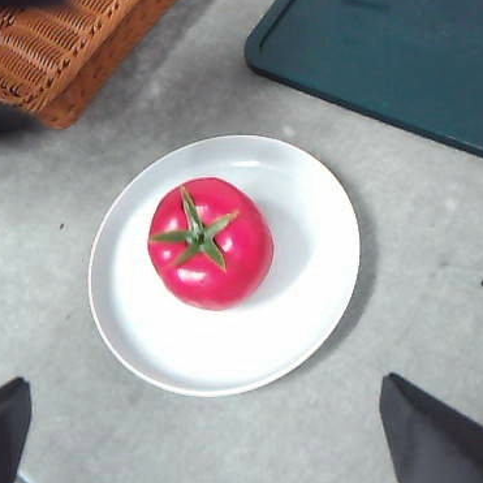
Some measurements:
Operator: With respect to the gripper's fingertips, which is closer: the pale round plate at x=313, y=270 or the flat dark tray at x=444, y=48?
Robot: the pale round plate
Operator: For moving the tomato at x=208, y=245 to the flat dark tray at x=444, y=48, state the direction in the image: up or down.
Robot: up
Operator: Given the pale round plate at x=313, y=270, is the tomato at x=208, y=245 left or right of it in the image?
Robot: left
Operator: Would the fingertips end up short of the tomato at x=208, y=245 if the gripper moved forward exactly 10 cm?
Robot: yes
